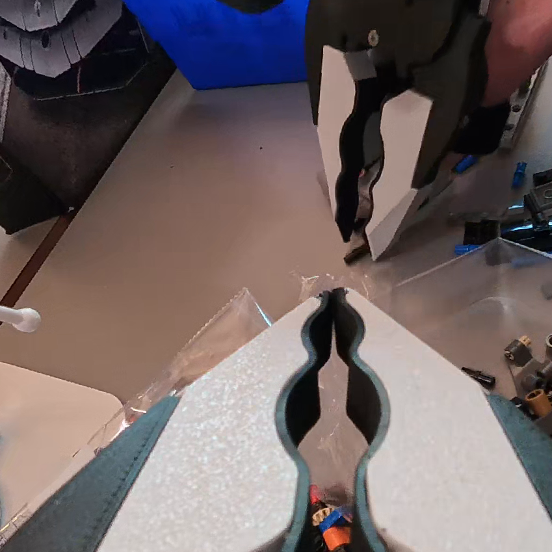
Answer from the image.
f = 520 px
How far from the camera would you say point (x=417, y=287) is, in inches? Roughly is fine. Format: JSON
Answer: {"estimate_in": 11}
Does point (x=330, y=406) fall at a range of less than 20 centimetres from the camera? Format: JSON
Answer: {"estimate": false}
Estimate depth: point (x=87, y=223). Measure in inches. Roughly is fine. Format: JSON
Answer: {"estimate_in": 18}
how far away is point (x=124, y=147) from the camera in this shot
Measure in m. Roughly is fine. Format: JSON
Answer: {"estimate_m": 0.52}
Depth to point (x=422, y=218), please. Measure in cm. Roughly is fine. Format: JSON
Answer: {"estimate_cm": 31}
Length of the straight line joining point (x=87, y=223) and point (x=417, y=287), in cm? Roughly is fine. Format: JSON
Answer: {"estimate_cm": 30}
